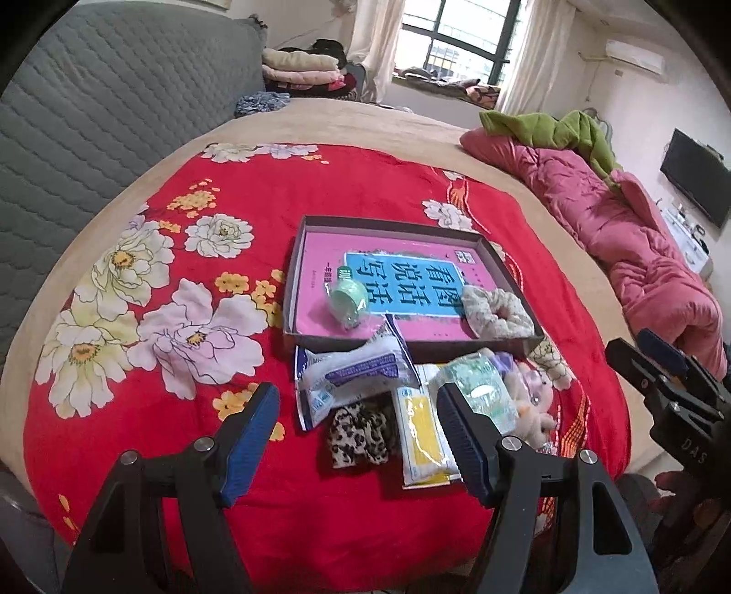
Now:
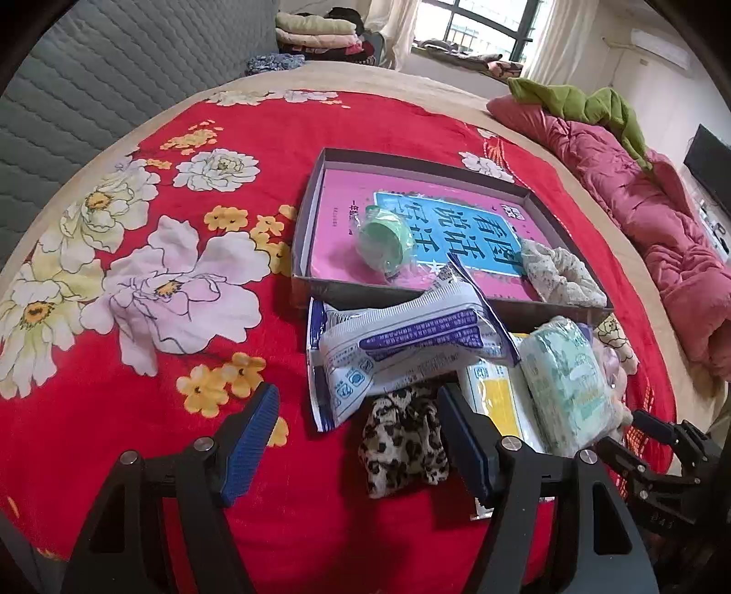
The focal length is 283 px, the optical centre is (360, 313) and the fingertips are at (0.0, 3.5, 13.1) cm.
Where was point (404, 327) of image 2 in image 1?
[351, 366]
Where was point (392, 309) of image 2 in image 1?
[346, 353]
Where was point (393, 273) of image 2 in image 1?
[354, 325]
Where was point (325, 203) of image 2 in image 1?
[306, 266]
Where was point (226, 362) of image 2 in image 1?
[244, 389]
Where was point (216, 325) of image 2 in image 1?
[235, 365]
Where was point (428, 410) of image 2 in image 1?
[371, 416]
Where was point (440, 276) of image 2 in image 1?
[377, 330]
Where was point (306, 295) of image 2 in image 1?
[293, 344]
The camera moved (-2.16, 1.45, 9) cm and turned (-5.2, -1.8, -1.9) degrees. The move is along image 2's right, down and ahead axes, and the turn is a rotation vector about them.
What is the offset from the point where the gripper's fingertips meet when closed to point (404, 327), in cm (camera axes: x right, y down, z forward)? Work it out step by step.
Same point in image 1: (351, 366)
Lens distortion: small
Without the rotation = (351, 366) rotated by (5.2, 1.8, 1.9) degrees = (359, 340)
Parallax in x = 359 - 404 = -45 px
Pixels from centre = 359 - 360 = -1 px
Depth = (focal length * move right - pixels from centre * move ahead) / parallax = (283 * (-2.16) - (-1) * 9) / (-45) = (-611.28 - (-9)) / (-45) = -602.28 / (-45) = 13.4 cm
Right of the camera = (x - centre x) * depth / focal length = (404 - 360) * 13.4 / 283 = 2.1 cm
Down from the camera = (y - centre y) * depth / focal length = (327 - 313) * 13.4 / 283 = 0.7 cm
Offset = (right, down, depth) - fingertips = (2.1, 0.7, 13.4) - (0.0, 3.5, 13.1) = (2.1, -2.8, 0.3) cm
Between the fingers? no
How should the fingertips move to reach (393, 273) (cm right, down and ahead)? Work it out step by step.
Same point in image 1: (354, 325)
Lens distortion: small
Without the rotation = (354, 325) rotated by (5.2, 1.8, 1.9) degrees = (363, 299)
Parallax in x = 363 - 393 = -30 px
Pixels from centre = 363 - 360 = 3 px
Depth = (focal length * move right - pixels from centre * move ahead) / parallax = (283 * (-2.16) - 3 * 9) / (-30) = (-611.28 - 27) / (-30) = -638.28 / (-30) = 21.3 cm
Right of the camera = (x - centre x) * depth / focal length = (393 - 360) * 21.3 / 283 = 2.5 cm
Down from the camera = (y - centre y) * depth / focal length = (273 - 313) * 21.3 / 283 = -3.0 cm
Offset = (right, down, depth) - fingertips = (2.5, -3.0, 21.3) - (0.0, 3.5, 13.1) = (2.5, -6.5, 8.2) cm
Between the fingers? no
